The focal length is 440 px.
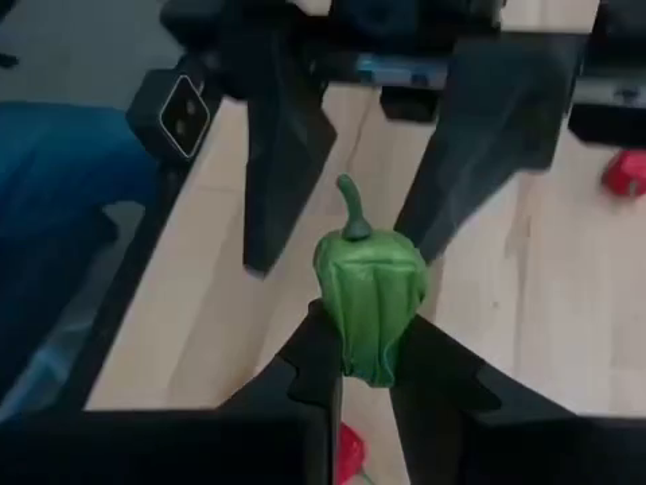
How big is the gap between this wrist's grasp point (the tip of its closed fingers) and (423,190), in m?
0.04

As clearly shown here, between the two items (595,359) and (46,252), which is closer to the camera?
(595,359)

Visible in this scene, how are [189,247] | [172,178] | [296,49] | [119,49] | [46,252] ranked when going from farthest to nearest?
[119,49] > [46,252] > [172,178] > [189,247] > [296,49]

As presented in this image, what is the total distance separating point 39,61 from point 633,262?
1991mm

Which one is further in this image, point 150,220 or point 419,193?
point 150,220

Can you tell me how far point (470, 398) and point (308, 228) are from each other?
223mm

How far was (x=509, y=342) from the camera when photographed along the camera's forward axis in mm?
237

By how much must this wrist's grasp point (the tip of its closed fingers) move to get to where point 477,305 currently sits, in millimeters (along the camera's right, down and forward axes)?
(76, 17, 139)

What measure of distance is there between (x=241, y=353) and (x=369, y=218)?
0.11 meters

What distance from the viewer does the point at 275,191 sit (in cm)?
14.5

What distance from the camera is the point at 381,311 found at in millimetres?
90

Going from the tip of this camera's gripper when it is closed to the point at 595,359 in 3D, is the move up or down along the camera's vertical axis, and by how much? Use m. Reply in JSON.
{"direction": "down", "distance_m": 0.043}

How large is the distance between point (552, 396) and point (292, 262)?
162 mm

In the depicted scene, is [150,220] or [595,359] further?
[150,220]

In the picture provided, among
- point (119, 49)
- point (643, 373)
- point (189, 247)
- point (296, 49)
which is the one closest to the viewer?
point (296, 49)

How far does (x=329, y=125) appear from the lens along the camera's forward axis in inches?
7.07

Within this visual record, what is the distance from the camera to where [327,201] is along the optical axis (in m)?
0.29

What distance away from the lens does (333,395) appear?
0.06m

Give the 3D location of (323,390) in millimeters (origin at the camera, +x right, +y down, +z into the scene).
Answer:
(0, 21, 63)

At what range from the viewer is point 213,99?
32.6 cm

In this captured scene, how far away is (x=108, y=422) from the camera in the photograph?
0.113ft

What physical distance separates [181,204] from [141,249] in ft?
0.13

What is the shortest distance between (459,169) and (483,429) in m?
0.08

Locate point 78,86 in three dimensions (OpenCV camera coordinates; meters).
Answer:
(-0.870, -0.553, 1.561)

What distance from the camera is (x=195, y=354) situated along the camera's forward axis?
0.26 metres

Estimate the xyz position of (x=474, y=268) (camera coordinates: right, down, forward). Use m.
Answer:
(0.090, 0.016, 0.257)

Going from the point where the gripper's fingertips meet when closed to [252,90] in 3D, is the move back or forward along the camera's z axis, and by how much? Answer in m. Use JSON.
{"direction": "forward", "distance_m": 0.042}
